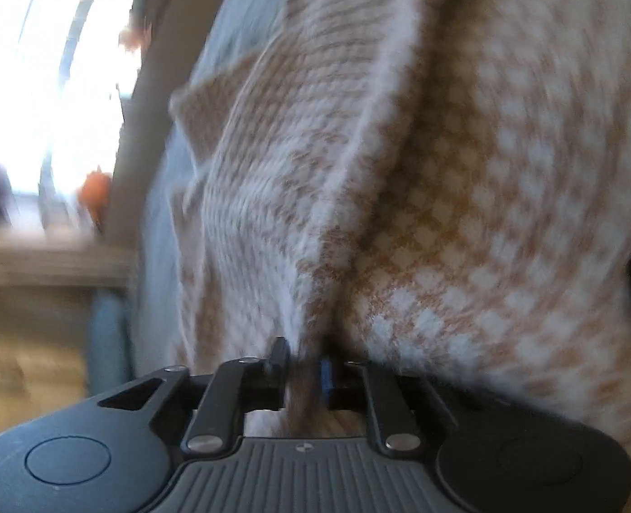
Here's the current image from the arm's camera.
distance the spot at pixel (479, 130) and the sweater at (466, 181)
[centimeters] 1.8 centimeters or so.
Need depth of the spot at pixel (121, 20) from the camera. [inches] It's roughly 51.3 inches from the lens.
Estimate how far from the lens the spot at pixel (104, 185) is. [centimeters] The camera is 139.3 centimeters from the spot at pixel (104, 185).
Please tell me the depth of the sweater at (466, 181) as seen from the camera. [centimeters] About 10.0 centimeters from the camera.
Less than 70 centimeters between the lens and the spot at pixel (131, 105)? no
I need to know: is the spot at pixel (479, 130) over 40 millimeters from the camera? yes
